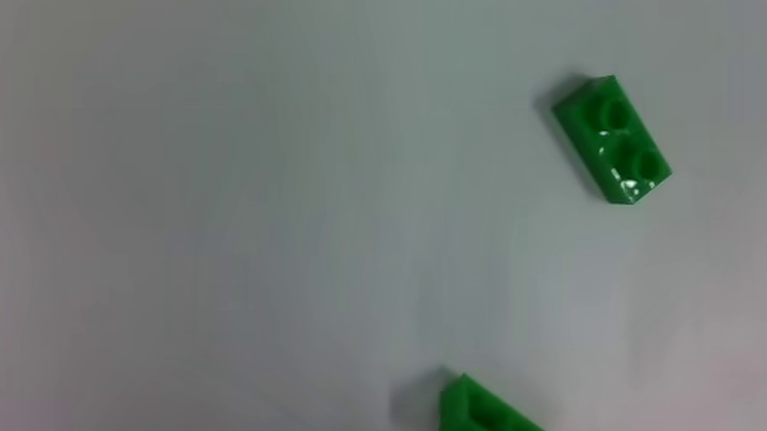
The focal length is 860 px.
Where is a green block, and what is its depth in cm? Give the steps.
Location: (596, 115)
Edges: (580, 88), (645, 194)
Size in pixels = √((645 - 580)² + (194 - 88)²) = 124 px
Real size ≈ 3.2 cm
Distance from the camera = focal length × real size / size in pixels = 860 × 3.2 / 124 = 22.2 cm
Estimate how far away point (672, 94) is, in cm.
23.9
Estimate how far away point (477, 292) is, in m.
0.22
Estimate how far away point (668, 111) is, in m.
0.24
